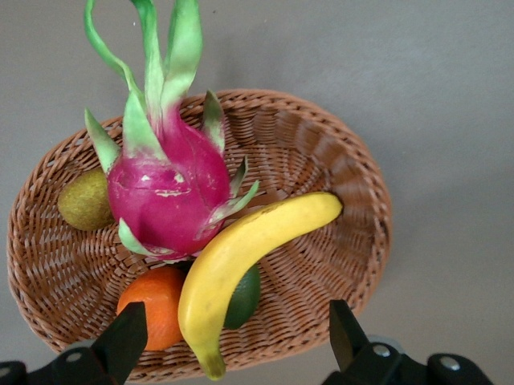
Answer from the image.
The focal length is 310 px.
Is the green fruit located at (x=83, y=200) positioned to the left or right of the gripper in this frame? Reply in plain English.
That's left.

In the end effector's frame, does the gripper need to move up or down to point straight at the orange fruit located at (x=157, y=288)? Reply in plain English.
Shift down.

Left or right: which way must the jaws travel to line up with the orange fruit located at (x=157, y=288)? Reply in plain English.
Should be left.

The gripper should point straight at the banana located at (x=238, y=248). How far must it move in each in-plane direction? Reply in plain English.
Translate 0.005 m left and 0.009 m up.

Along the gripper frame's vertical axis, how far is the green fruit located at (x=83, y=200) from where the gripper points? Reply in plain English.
It's 0.042 m up.

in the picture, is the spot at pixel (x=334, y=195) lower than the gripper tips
No.

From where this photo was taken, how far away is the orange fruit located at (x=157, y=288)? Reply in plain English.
Around 0.268 m.

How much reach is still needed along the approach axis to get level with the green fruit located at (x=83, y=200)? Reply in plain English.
Roughly 0.104 m ahead of the tips.

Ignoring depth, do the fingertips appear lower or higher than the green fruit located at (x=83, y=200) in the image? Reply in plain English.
The fingertips are lower in the image.

